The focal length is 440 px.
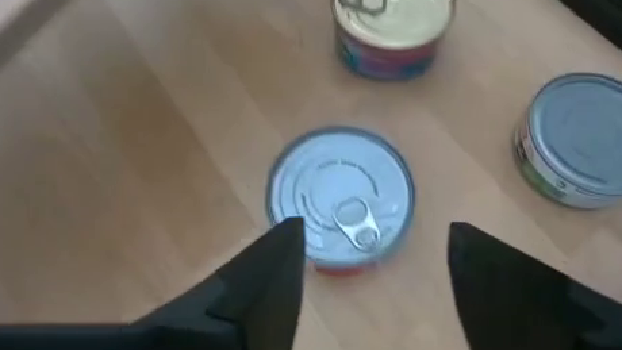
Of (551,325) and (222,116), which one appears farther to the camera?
(222,116)

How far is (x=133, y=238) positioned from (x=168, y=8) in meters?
0.185

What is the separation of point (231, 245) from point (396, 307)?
0.104m

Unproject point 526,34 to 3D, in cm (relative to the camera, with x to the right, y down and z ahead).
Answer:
(16.6, -10.8, 32.2)

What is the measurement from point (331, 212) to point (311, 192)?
1.6cm

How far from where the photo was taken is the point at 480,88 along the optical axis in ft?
1.000

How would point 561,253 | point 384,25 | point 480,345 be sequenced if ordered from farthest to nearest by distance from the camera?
point 384,25 → point 561,253 → point 480,345

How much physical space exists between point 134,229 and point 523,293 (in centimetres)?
25.2

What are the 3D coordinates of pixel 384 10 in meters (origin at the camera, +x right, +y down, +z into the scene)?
(0.050, -0.110, 0.287)

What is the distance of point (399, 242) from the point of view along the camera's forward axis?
0.784ft

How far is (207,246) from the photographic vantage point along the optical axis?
27.0 cm

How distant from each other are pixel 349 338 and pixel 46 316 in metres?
0.171

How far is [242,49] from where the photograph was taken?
329 mm

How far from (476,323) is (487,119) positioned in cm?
23.5

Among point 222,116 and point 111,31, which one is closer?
point 222,116

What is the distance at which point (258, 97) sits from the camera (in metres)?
0.310

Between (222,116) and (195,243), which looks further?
(222,116)

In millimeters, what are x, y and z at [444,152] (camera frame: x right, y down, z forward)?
(89, -15, 287)

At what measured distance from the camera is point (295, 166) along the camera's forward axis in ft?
0.832

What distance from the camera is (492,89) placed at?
0.997 feet

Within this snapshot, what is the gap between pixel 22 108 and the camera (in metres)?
0.317

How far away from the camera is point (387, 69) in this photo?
0.962ft

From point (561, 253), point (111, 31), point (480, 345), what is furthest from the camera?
point (111, 31)
